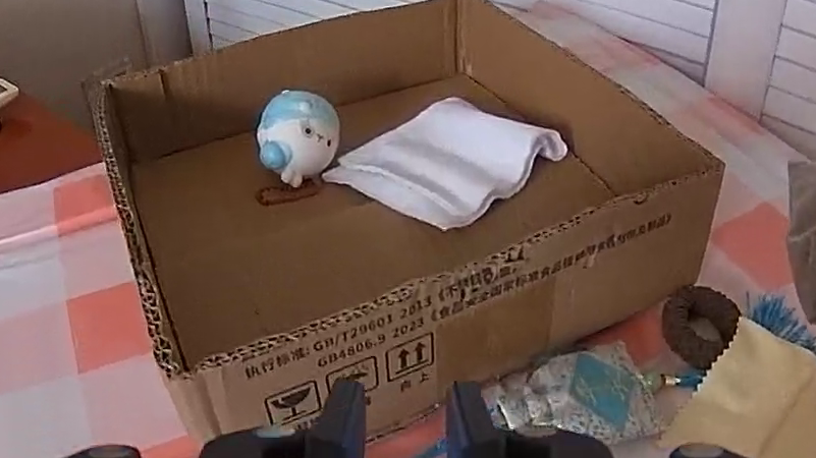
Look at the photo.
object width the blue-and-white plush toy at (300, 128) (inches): 1.8
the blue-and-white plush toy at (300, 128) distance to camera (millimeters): 400
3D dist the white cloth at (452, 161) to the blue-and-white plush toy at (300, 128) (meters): 0.085
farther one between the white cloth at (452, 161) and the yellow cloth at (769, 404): white cloth
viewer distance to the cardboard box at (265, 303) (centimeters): 34.6
